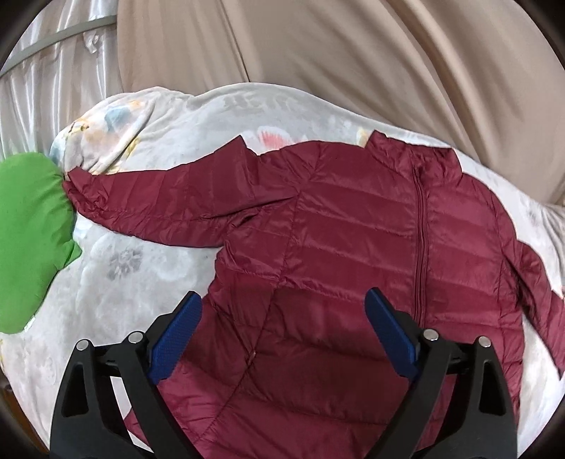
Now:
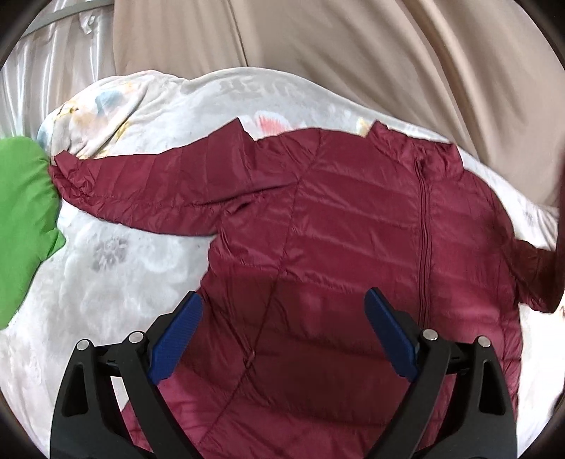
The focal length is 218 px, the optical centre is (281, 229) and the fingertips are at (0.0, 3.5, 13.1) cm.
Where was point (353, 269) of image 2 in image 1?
[349, 276]
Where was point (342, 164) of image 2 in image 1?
[340, 176]
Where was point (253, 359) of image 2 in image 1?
[253, 358]
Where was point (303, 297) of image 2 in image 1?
[301, 302]
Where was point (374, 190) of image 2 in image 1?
[371, 200]
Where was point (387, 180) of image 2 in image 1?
[384, 189]
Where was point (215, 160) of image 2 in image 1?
[221, 176]
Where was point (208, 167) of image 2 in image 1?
[214, 182]
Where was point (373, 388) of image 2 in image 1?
[366, 388]
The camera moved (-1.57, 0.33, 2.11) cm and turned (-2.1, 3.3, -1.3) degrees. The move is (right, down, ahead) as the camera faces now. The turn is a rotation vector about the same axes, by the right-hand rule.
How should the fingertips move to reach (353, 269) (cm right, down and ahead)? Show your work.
Match in image 1: (349, 276)
Lens distortion: small
Without the rotation = (349, 276) rotated by (2.1, -3.3, 1.3) degrees = (334, 268)
Shift in x = 334 - 353 = -19 px
Pixels from centre = 334 - 281 = 53 px
Depth = (focal length * move right - pixels from centre * move ahead) / shift = (218 * (-1.57) - 53 * 2.11) / (-19) = (-342.26 - 111.83) / (-19) = -454.09 / (-19) = 23.9 cm
Right of the camera: about 8.3 cm
Down from the camera: about 4.6 cm
Offset = (right, down, depth) - fingertips = (8.3, 4.6, 23.9) - (0.0, 3.5, 13.1) = (8.3, 1.1, 10.8) cm
Between the fingers? no
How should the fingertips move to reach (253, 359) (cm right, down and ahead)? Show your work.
Match in image 1: (253, 358)
Lens distortion: large, but it has little effect on this depth
Without the rotation = (253, 358) rotated by (2.1, -3.3, 1.3) degrees = (238, 348)
Shift in x = 238 - 253 = -15 px
Pixels from centre = 238 - 281 = -43 px
Depth = (focal length * move right - pixels from centre * move ahead) / shift = (218 * (-1.57) - (-43) * 2.11) / (-15) = (-342.26 - (-90.73)) / (-15) = -251.53 / (-15) = 16.8 cm
Right of the camera: about -2.5 cm
Down from the camera: about 11.6 cm
Offset = (right, down, depth) - fingertips = (-2.5, 11.6, 16.8) - (0.0, 3.5, 13.1) = (-2.5, 8.1, 3.7) cm
Between the fingers? no
